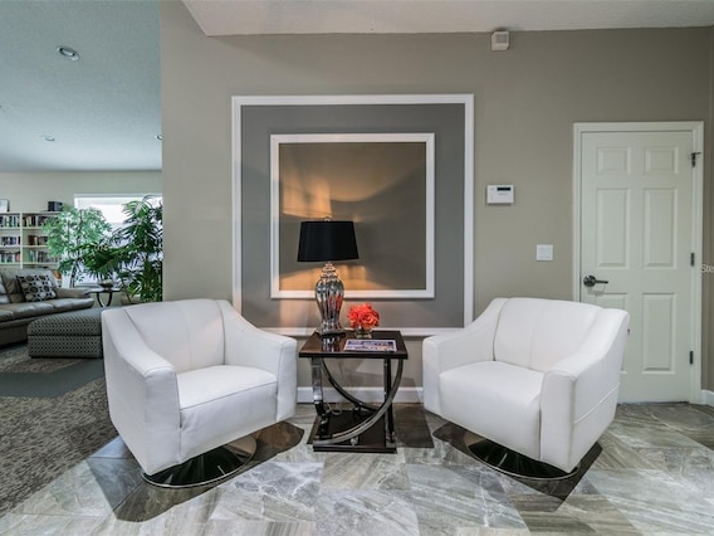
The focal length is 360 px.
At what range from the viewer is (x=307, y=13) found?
7.81 feet

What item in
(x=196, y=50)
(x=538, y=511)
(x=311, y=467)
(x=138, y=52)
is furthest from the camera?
(x=138, y=52)

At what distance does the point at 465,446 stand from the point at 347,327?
1.07 meters

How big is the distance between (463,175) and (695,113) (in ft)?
5.59

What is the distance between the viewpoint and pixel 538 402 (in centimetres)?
168

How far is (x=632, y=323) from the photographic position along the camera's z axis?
2.71 meters

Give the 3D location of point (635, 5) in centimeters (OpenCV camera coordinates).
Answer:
(179, -169, 239)

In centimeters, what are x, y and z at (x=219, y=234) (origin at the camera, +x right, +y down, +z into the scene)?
(-101, -24, 262)

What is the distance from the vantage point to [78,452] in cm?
198

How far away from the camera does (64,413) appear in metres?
2.46

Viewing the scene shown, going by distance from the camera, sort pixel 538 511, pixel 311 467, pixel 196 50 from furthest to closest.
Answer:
1. pixel 196 50
2. pixel 311 467
3. pixel 538 511

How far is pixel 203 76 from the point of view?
259 centimetres

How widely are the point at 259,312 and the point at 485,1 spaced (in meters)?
2.55

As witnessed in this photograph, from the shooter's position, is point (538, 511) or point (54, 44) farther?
point (54, 44)

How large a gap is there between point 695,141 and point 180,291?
3.87m

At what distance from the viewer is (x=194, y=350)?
2139mm

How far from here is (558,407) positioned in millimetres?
1596

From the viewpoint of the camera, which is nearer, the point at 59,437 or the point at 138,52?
the point at 59,437

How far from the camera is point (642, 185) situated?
2672mm

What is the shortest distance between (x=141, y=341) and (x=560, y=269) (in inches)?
108

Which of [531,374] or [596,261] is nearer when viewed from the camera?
[531,374]

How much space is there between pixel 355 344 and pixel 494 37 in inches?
91.5

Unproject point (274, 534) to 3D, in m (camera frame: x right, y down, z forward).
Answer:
(-0.33, 1.04, 1.41)
